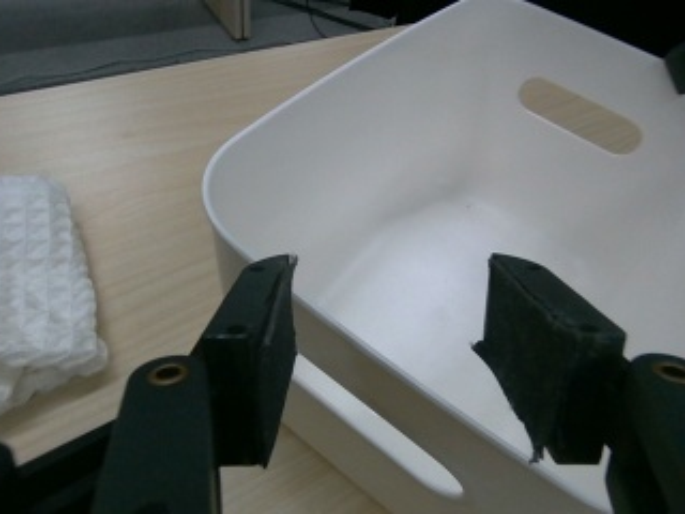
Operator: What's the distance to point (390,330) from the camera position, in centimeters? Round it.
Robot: 29 centimeters
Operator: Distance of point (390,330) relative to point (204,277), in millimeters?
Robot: 125 millimeters
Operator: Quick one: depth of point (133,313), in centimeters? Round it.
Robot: 28 centimeters
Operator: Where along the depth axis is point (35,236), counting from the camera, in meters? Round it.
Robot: 0.27 meters
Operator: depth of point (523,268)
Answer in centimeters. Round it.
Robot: 9 centimeters
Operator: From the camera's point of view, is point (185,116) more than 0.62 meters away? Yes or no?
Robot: no
